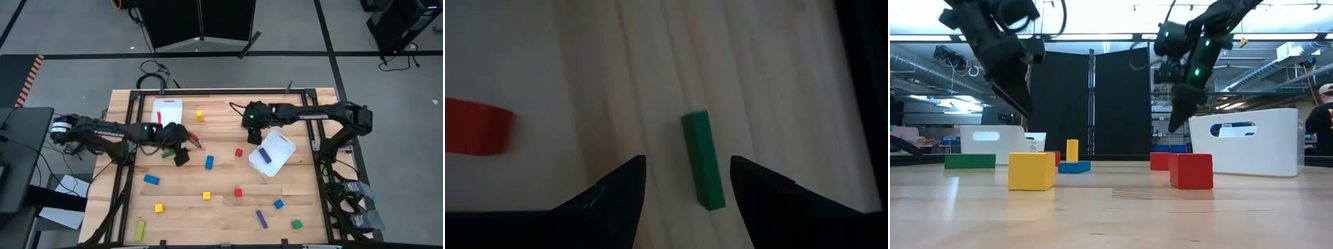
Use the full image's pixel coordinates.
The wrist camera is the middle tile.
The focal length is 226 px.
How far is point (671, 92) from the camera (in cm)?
18.4
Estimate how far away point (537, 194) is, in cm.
15.6
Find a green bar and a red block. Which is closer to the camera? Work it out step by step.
Green bar: at (702, 160), depth ≈ 16.3 cm
Red block: at (476, 135), depth ≈ 12.8 cm
Depths: 12.8 < 16.3
Answer: red block
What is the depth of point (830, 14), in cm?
23.1
